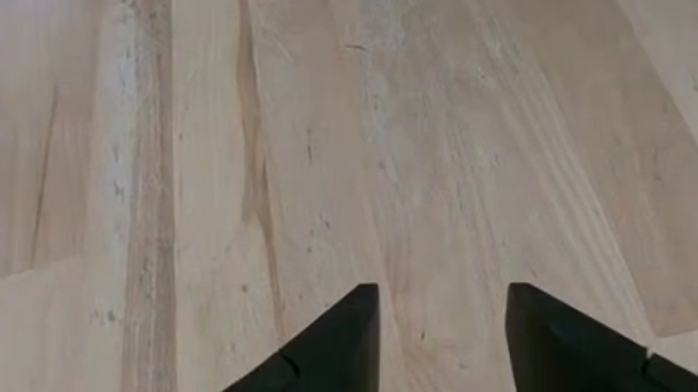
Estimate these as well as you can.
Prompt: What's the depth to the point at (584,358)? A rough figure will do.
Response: It's 7 centimetres away.

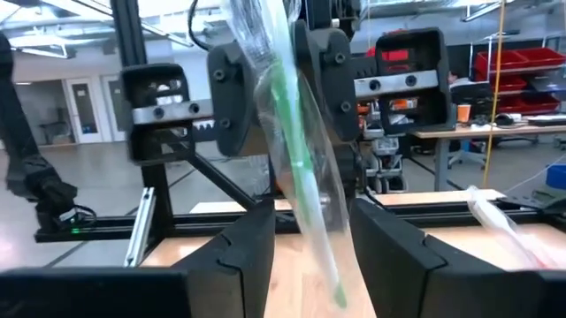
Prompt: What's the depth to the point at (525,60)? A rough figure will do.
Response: It's 371 centimetres away.

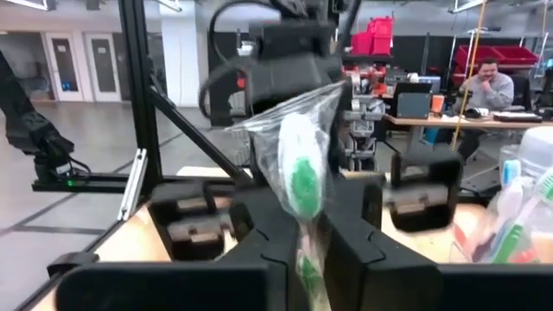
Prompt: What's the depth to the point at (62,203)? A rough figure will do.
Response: It's 232 centimetres away.

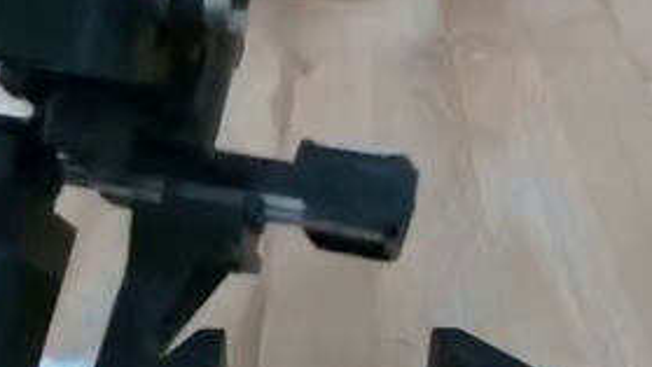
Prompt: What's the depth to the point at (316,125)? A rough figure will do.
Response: It's 42 centimetres away.

